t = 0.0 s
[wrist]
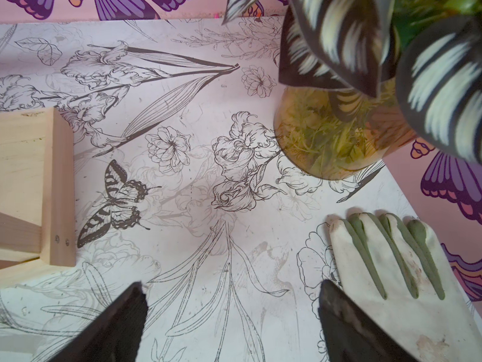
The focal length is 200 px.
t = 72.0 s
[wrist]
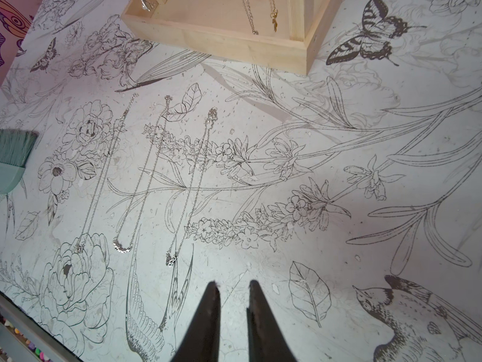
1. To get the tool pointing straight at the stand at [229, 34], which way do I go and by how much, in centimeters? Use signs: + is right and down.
(-0.4, -12.1)
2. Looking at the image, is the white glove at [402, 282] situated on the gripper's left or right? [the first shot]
right
